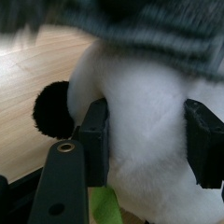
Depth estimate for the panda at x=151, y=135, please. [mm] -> 94 mm.
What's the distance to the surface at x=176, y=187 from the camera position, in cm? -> The depth is 9.4 cm.
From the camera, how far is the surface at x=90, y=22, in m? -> The camera is 0.098 m from the surface at x=90, y=22.
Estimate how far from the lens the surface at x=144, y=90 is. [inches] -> It's roughly 4.4 in from the lens.
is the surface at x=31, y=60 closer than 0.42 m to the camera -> Yep
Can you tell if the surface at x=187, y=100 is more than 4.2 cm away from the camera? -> Yep
